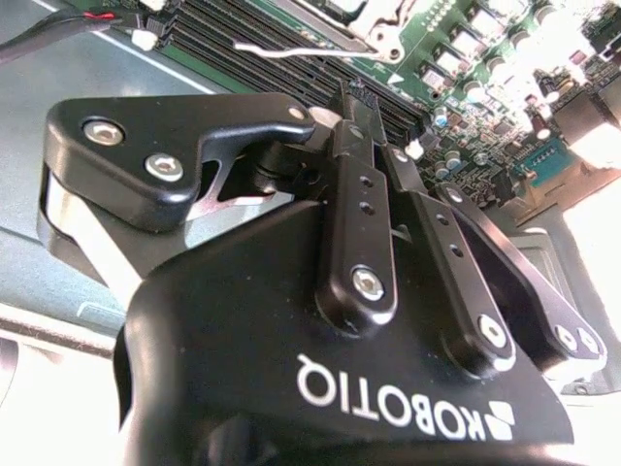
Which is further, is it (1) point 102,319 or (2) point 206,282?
(1) point 102,319

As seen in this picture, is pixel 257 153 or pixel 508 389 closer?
pixel 508 389

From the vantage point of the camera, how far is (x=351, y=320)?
0.060 meters

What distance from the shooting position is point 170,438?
43mm

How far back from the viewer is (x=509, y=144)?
21.6 cm

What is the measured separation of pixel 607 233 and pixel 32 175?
242 millimetres

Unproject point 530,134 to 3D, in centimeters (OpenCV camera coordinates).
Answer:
(12.2, -5.4, 21.1)

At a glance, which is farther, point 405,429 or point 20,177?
point 20,177

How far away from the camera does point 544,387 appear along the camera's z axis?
0.071 m

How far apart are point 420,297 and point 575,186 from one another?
0.582ft

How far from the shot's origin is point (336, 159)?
0.096 metres

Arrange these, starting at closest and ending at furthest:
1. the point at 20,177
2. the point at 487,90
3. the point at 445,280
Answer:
the point at 445,280 → the point at 20,177 → the point at 487,90

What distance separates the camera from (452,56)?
0.177m

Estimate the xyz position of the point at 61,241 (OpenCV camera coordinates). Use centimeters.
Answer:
(-5.3, 0.2, 8.1)

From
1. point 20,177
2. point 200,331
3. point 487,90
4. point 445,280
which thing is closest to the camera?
point 200,331

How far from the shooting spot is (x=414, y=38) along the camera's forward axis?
0.179 metres

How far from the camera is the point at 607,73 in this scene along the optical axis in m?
0.181

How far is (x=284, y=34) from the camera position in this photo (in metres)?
0.182

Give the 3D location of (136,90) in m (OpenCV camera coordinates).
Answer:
(-0.082, -0.067, 0.182)

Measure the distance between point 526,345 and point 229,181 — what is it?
0.081 m

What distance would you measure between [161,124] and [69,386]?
310 millimetres

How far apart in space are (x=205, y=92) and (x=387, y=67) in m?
0.095

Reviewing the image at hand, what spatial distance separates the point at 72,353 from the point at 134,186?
7.7cm
